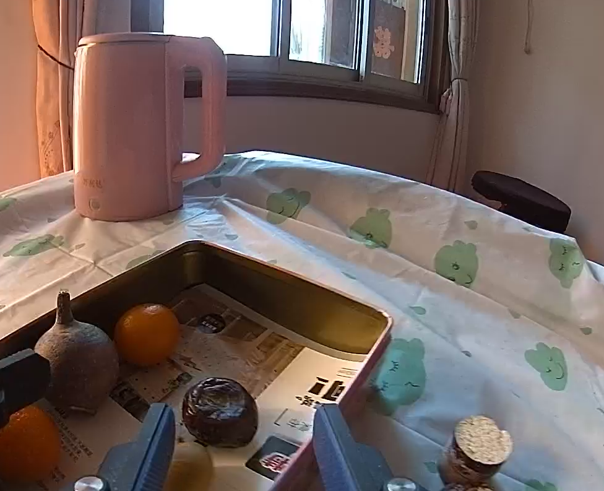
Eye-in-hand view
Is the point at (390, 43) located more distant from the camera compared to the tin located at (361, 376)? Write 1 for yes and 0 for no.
1

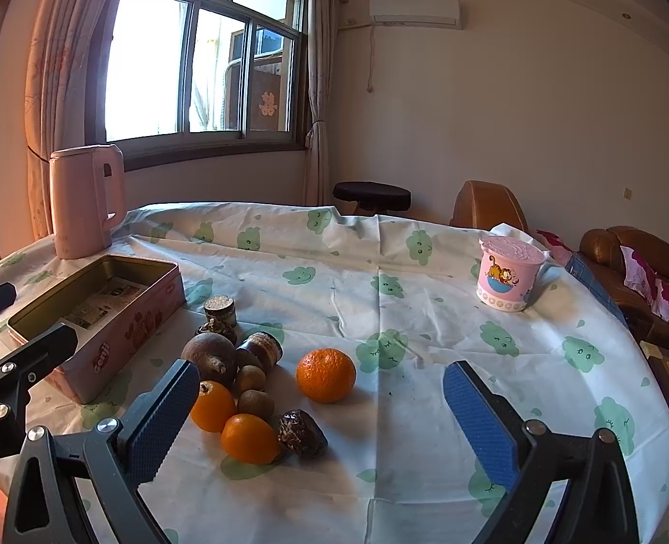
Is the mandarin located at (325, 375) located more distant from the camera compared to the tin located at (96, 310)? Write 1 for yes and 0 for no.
0

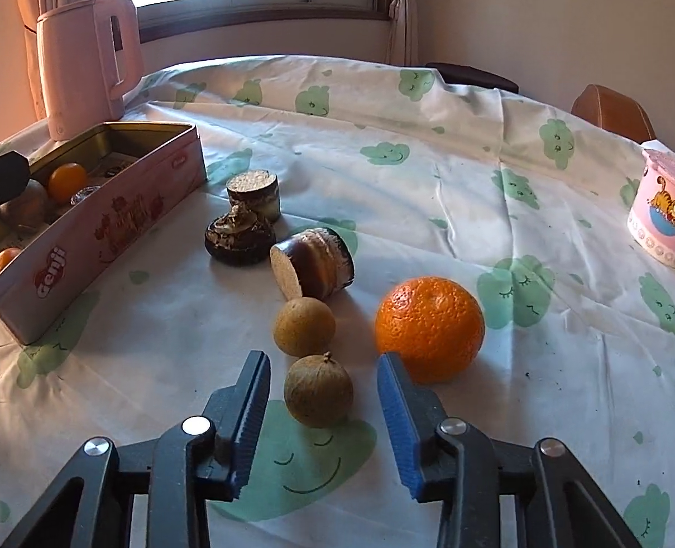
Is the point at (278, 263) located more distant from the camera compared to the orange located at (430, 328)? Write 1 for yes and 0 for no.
1

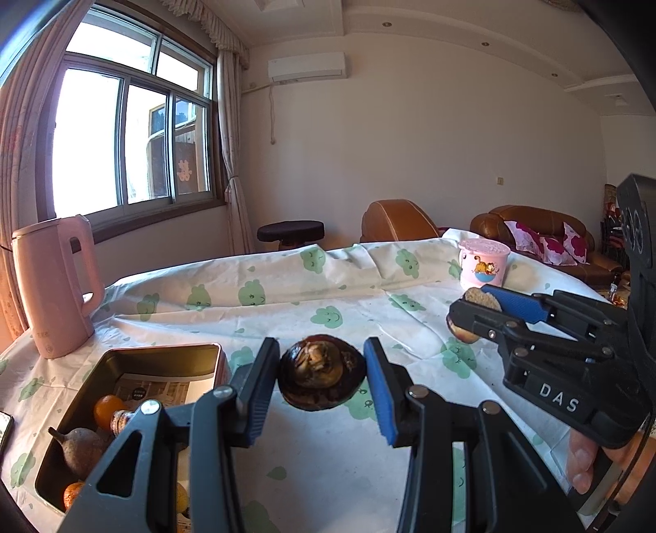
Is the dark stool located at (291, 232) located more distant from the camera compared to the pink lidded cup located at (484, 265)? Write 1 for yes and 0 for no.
1

